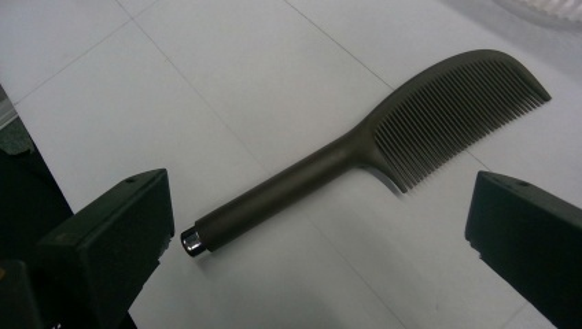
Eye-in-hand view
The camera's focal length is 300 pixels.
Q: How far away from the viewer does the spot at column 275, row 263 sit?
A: about 16.3 centimeters
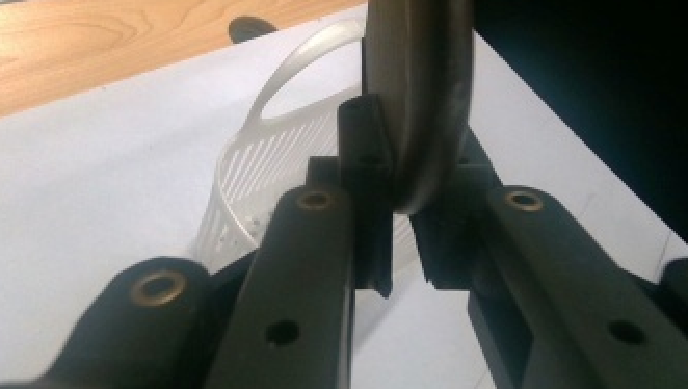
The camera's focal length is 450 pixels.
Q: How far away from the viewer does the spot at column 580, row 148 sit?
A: about 48.4 centimeters
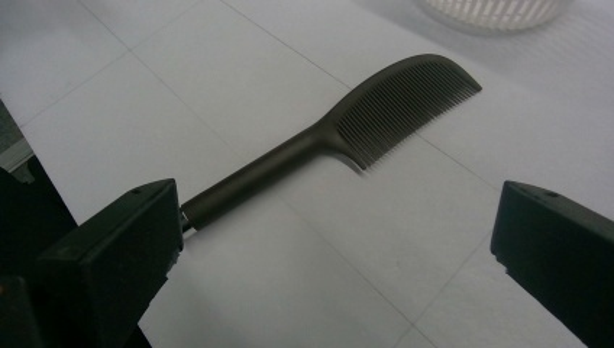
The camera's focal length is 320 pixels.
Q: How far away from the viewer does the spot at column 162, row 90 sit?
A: about 25.1 centimeters
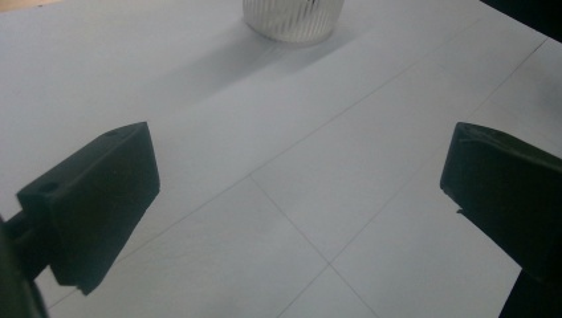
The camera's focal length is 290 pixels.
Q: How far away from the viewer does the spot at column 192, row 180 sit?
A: about 22.6 centimeters
